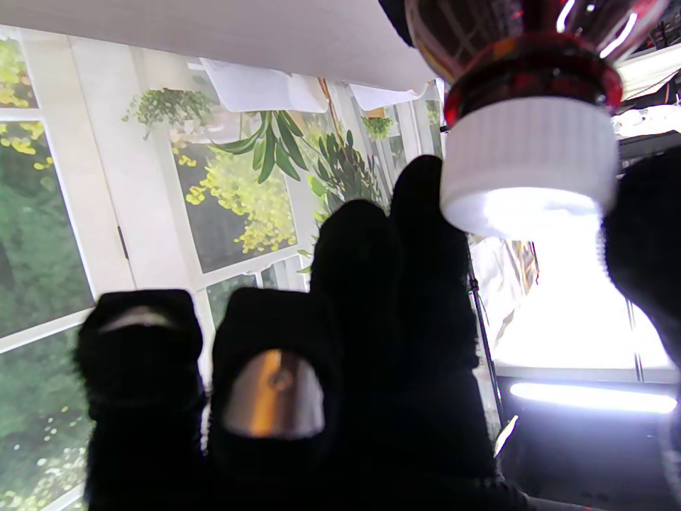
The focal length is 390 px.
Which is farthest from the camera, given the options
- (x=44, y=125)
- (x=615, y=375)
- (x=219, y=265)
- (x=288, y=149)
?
(x=615, y=375)

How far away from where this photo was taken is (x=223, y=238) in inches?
21.48

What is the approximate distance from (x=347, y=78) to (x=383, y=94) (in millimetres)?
225

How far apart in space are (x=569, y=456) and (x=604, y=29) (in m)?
3.377

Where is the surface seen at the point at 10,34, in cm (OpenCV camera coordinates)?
(-31.8, -21.3, 34.4)

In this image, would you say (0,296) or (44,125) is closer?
(0,296)

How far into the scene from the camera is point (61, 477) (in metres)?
0.367

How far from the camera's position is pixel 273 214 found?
628 mm

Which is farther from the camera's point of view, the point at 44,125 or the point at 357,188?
the point at 357,188

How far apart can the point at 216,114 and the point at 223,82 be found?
0.053 metres

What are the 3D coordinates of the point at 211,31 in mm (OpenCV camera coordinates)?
(-157, -272, 456)

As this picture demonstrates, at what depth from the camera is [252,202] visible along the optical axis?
0.591 metres

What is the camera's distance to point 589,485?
106.55 inches

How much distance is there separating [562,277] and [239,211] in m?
3.256

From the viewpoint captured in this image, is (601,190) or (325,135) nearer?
(601,190)

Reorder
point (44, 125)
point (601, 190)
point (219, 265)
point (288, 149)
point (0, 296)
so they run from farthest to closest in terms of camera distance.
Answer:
point (288, 149)
point (219, 265)
point (44, 125)
point (0, 296)
point (601, 190)

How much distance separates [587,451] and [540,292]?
1155 mm

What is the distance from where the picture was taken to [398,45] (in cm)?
67.8

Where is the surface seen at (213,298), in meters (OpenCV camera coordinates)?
(-0.177, 0.060, 0.529)

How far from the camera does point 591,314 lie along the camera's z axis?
3.111 m

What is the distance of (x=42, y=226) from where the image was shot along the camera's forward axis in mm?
362

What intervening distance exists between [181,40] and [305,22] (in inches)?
6.30

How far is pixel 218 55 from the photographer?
52.1 centimetres
